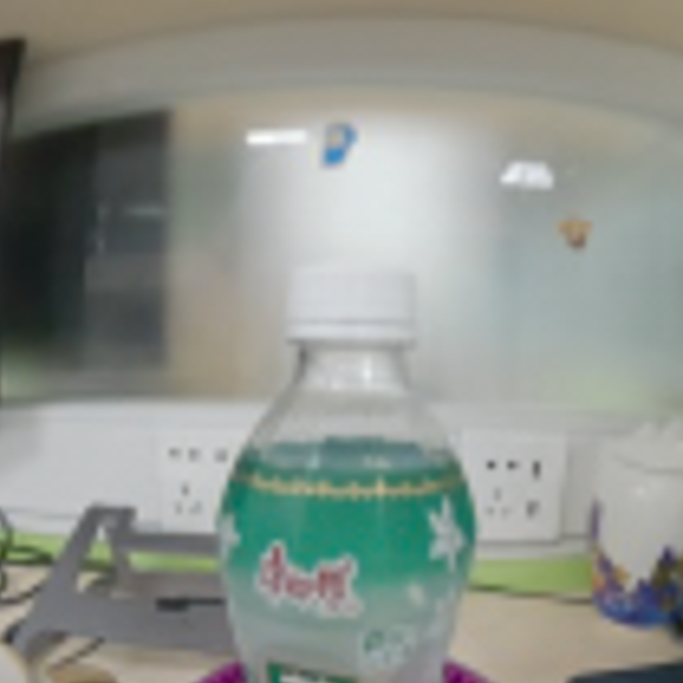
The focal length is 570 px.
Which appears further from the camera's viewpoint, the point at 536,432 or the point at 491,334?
the point at 491,334

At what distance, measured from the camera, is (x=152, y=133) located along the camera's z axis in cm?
44.7

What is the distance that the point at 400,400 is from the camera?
10.8 cm

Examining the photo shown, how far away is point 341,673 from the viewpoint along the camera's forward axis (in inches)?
3.55

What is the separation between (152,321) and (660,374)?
1.409 feet

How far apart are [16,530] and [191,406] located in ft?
0.711

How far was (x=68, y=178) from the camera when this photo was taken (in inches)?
17.85

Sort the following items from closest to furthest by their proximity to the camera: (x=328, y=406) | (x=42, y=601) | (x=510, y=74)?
(x=328, y=406) < (x=42, y=601) < (x=510, y=74)

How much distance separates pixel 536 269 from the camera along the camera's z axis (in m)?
0.435

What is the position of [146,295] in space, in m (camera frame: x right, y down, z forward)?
(-0.161, -0.041, 0.455)

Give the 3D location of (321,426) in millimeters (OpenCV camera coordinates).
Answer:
(-3, 15, 101)

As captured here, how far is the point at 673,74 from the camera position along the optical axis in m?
0.401

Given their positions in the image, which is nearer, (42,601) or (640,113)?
(42,601)

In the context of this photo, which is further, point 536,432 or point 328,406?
point 536,432

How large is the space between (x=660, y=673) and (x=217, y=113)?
52.5 centimetres

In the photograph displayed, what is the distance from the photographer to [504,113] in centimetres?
42.9

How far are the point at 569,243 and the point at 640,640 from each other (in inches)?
12.07

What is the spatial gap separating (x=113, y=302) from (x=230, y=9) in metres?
0.266

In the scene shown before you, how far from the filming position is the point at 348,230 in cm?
44.3

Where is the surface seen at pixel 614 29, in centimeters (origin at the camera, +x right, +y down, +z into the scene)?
(22.7, -27.4, 38.4)

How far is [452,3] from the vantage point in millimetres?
390

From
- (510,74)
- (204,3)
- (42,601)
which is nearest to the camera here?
(42,601)

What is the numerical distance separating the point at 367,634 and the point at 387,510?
2.3 centimetres
